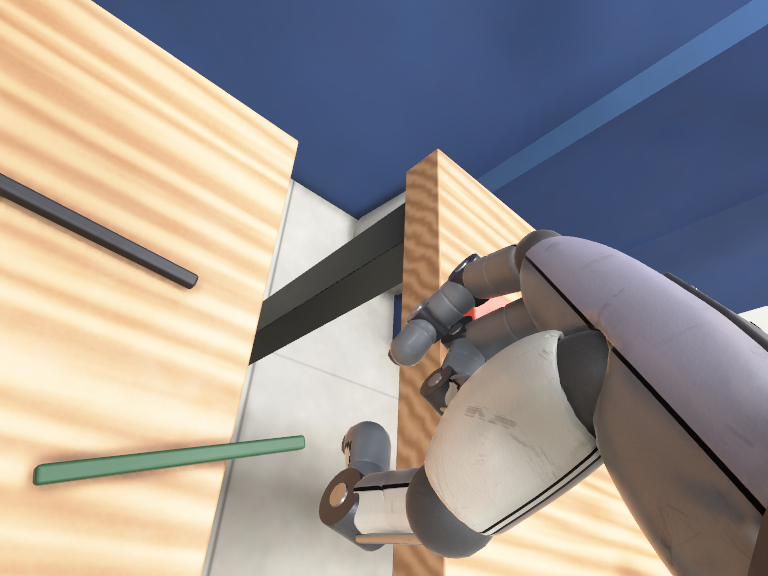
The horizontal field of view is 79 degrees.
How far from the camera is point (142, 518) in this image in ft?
0.692

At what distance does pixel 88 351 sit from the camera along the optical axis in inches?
8.72

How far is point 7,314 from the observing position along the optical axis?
0.205 meters

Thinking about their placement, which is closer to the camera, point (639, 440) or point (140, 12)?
point (639, 440)

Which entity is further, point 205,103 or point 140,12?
point 140,12

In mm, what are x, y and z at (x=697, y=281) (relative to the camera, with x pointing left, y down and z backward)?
(-736, -15, -1087)

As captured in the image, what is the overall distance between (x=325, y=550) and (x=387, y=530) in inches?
44.62

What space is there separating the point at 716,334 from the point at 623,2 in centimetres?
119.7

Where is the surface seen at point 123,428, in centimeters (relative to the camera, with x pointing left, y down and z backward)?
(12.3, 6.7, -21.9)

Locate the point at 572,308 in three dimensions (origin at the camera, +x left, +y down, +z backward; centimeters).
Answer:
(-3.5, 0.4, -8.6)

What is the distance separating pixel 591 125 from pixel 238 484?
1.900m

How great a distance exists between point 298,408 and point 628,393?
3.840 feet

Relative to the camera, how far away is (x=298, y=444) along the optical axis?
270mm

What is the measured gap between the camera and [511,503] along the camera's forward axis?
0.080 meters

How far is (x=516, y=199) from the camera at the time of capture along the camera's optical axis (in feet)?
4.377

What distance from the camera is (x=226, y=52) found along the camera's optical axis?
112.3cm

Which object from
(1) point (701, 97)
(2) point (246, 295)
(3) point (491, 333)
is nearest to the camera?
(3) point (491, 333)

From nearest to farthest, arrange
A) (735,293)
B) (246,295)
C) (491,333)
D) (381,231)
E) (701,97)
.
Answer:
(491,333) < (246,295) < (381,231) < (701,97) < (735,293)

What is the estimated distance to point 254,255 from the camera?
1.015 feet

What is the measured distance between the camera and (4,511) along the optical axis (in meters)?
0.181

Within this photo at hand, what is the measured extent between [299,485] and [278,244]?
2.117 feet

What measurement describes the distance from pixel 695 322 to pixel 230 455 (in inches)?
9.00

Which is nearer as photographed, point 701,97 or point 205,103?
point 205,103
